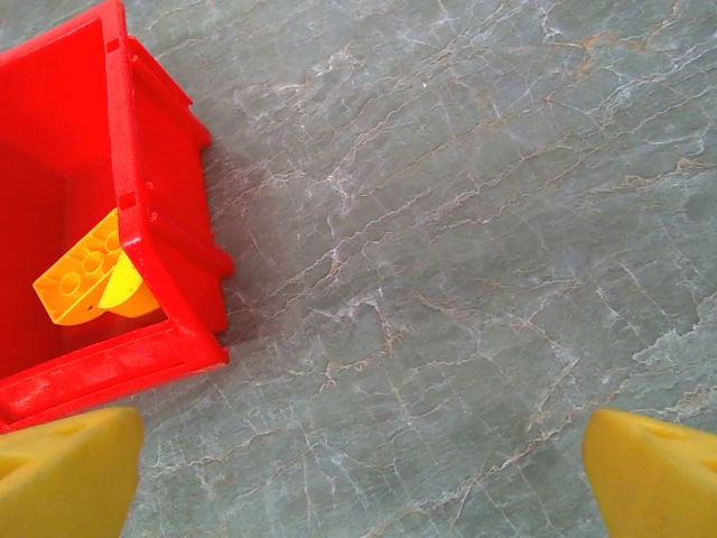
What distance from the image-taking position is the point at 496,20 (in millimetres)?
248

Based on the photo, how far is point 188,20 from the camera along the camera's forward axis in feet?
1.048

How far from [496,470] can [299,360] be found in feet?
0.321

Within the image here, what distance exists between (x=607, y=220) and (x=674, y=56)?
0.313 feet

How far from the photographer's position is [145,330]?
0.587ft

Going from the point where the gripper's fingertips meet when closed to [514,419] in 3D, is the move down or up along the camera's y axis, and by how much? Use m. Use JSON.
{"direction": "down", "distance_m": 0.028}

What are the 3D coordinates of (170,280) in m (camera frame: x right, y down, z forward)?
(-0.072, 0.006, 0.164)

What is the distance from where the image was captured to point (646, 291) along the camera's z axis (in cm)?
18.1

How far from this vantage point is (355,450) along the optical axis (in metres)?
0.189

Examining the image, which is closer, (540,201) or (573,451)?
(573,451)

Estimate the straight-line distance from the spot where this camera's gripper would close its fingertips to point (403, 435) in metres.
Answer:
0.101

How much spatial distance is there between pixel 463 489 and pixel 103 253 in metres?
0.212

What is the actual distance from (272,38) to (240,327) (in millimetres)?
195

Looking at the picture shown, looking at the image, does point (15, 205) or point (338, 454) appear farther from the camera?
point (15, 205)

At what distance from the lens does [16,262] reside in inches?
8.87

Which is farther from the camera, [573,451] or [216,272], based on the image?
[216,272]

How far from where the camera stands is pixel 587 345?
0.589ft

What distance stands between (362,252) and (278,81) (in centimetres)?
13.4

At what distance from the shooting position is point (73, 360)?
18.2cm

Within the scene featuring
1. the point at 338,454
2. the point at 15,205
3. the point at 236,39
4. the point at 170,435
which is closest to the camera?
the point at 338,454

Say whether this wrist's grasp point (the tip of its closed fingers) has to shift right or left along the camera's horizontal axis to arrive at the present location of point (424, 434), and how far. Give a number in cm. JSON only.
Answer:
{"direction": "right", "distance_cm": 2.5}

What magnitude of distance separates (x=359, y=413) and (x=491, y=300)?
0.077 meters

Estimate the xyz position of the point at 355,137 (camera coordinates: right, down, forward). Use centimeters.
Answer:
(-0.4, -7.2, 24.5)

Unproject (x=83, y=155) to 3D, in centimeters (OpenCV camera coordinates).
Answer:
(-17.5, -6.9, 27.2)

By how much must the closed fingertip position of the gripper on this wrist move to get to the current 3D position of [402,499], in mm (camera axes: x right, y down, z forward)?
(16, 60, 84)

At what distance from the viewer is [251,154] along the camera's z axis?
26.0 cm

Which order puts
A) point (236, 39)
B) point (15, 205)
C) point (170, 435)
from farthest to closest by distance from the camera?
point (236, 39)
point (15, 205)
point (170, 435)
